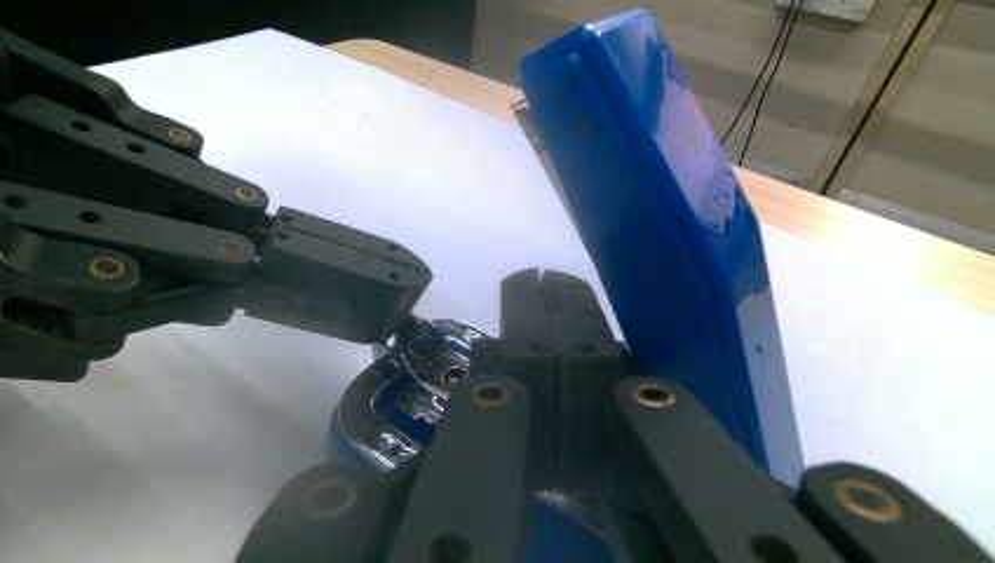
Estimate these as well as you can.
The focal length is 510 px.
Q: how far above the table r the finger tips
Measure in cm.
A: 5.7
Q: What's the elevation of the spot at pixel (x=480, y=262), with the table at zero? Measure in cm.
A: 0.0
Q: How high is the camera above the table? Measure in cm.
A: 13.5
